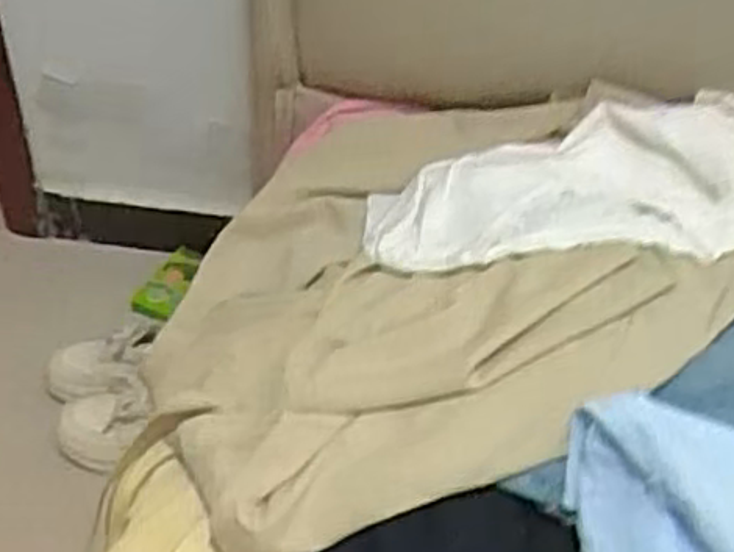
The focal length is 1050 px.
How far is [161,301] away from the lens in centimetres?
152.9

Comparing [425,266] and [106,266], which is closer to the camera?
[425,266]

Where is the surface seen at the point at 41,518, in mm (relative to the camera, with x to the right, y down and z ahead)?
(-591, 439, 1941)

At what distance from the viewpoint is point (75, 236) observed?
5.375 feet

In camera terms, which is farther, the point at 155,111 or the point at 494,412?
the point at 155,111

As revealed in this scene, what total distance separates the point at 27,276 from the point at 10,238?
70 mm

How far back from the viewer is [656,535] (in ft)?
2.335

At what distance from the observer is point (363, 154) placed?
3.566 ft

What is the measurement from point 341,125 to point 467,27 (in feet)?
1.487

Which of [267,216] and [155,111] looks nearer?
[267,216]

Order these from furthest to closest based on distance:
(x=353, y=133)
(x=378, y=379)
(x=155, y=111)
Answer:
(x=155, y=111) > (x=353, y=133) > (x=378, y=379)

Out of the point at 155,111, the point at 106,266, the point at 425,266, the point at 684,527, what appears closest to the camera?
the point at 684,527

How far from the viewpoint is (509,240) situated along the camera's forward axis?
0.894 metres

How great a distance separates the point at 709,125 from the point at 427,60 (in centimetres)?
67.8

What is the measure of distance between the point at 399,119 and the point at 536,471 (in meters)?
0.500

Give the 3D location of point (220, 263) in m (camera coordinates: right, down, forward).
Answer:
(-0.144, -0.012, 1.038)

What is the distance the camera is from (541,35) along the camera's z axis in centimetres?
149.0

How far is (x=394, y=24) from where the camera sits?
1551 millimetres

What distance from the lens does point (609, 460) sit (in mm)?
735

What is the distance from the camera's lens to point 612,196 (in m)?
0.940

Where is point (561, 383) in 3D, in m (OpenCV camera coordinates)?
(0.144, 0.080, 0.771)

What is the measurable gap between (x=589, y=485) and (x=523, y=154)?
0.379m

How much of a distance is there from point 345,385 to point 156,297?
0.801 metres
